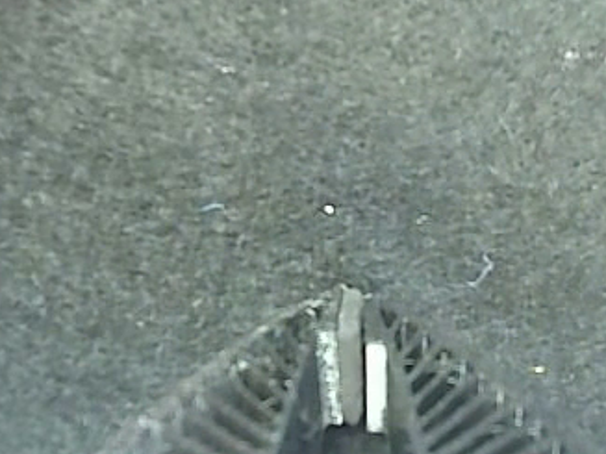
In this image, the depth of the spot at 254,278 is roughly 11 cm.
The depth of the spot at 558,143 is 10 cm.
Looking through the camera, the spot at 99,369 is about 12 cm away.
